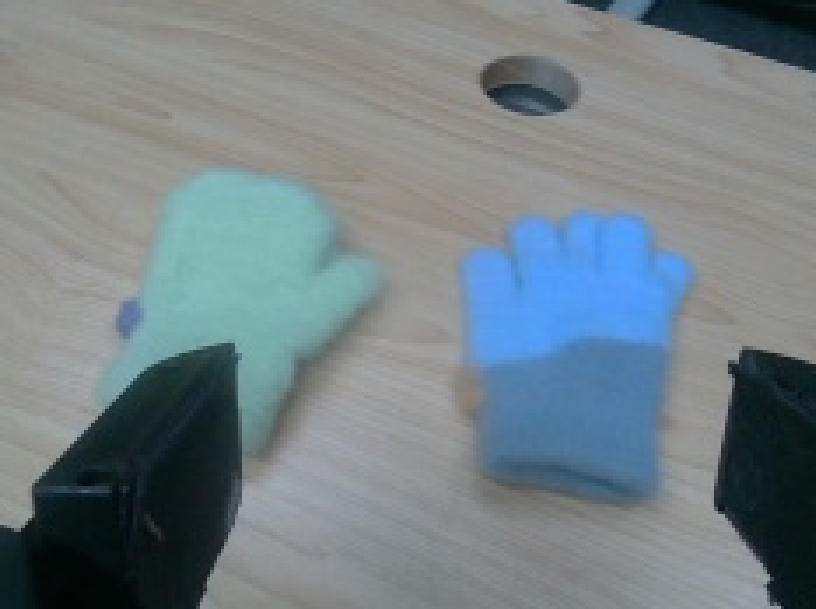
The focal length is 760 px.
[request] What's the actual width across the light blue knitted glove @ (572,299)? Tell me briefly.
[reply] Approximately 69 mm.
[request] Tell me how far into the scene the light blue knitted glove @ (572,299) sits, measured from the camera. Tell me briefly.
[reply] It's roughly 281 mm from the lens.
